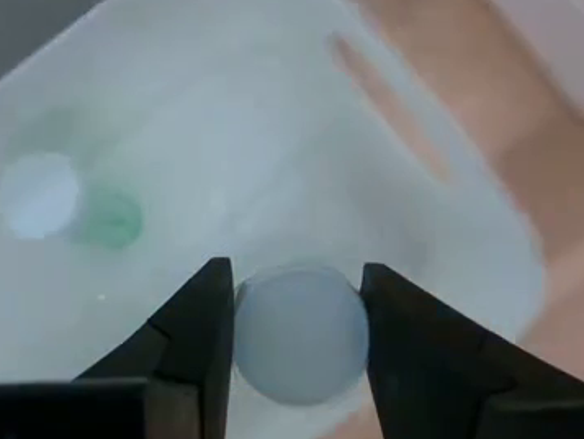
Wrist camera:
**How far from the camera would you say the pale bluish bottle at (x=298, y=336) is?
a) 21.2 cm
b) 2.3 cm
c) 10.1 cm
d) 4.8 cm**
c

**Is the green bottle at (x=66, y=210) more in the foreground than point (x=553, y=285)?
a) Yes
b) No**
a

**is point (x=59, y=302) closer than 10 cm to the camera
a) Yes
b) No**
b

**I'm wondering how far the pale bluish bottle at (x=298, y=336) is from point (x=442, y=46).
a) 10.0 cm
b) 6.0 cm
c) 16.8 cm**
c

